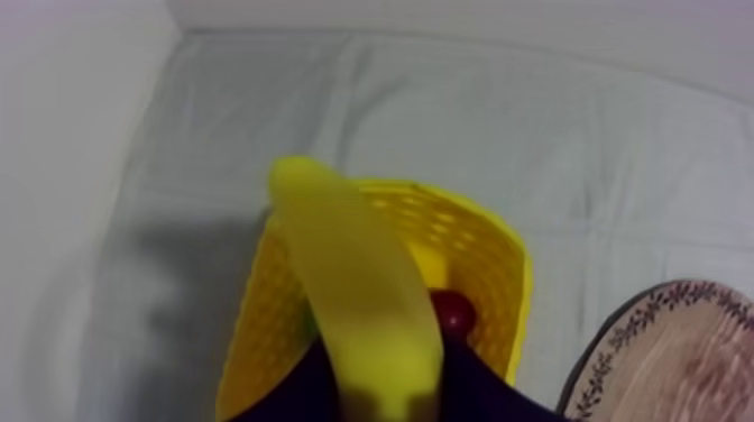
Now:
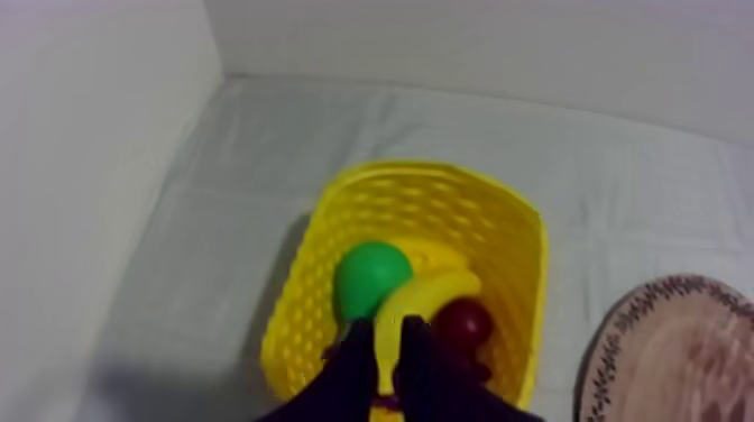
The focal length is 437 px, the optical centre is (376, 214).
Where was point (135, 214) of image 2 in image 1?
[95, 217]
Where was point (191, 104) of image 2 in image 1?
[142, 77]
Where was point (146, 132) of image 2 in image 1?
[92, 128]
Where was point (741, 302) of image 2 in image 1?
[749, 312]
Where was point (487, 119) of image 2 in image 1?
[480, 76]
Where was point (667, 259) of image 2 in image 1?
[677, 258]
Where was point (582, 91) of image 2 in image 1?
[597, 42]
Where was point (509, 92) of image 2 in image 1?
[509, 40]
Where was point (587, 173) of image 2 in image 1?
[596, 147]
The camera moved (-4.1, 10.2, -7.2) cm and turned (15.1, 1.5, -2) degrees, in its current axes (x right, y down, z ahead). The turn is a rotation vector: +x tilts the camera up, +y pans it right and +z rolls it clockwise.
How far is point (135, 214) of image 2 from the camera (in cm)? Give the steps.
In image 1: (95, 217)
Lens distortion: too large to triangulate
Depth ~ 47.9 cm
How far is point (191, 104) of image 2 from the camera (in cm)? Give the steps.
In image 1: (142, 77)
Lens distortion: too large to triangulate
Depth ~ 57.5 cm
